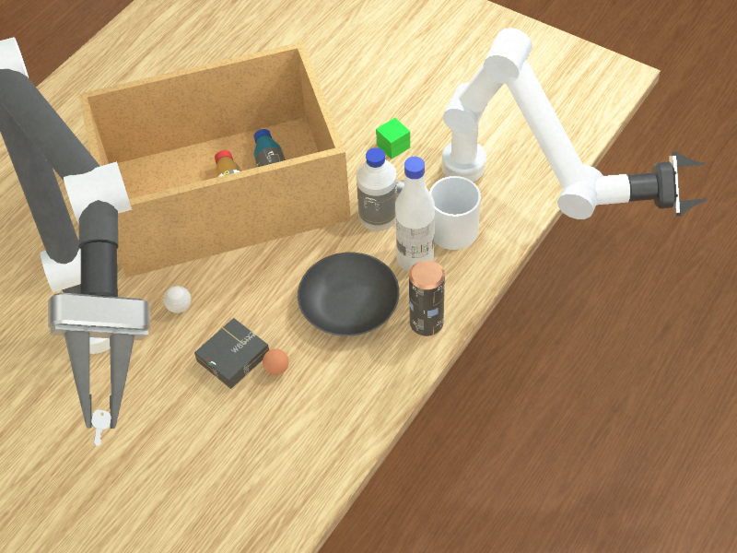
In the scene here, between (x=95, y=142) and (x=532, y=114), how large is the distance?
0.684 m

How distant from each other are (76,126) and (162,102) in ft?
0.745

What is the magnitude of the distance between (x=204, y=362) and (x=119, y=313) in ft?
1.333

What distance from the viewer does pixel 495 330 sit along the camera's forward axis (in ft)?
9.185

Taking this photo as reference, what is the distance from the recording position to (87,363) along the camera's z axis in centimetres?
136.3

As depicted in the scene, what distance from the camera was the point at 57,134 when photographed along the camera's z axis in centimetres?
145.0

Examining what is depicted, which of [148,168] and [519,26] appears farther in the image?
[519,26]

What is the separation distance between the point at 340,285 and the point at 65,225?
0.454 meters

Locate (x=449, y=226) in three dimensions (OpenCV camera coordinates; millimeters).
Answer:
(128, -80, 1867)

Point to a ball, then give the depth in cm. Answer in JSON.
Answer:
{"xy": [275, 361], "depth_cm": 176.0}

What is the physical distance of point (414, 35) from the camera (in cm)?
221.3

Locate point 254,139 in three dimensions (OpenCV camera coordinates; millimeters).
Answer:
(-197, -237, 2034)

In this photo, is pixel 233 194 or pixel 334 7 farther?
pixel 334 7

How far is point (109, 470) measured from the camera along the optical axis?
1.706m

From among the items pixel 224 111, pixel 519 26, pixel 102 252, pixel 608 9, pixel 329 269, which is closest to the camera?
pixel 102 252

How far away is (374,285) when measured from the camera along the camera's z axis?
6.144 ft

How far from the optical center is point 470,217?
1.858m

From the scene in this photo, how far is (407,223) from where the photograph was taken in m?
1.791

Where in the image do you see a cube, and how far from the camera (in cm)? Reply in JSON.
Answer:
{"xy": [393, 137], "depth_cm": 200.7}
